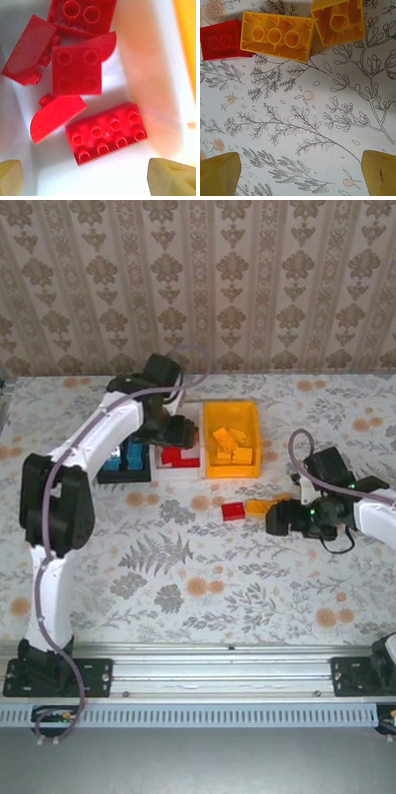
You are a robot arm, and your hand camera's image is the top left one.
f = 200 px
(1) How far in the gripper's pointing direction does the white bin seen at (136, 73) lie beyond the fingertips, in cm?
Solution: I'd say 8.0 centimetres.
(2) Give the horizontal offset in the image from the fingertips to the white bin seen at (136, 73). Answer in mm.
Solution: 41 millimetres right.
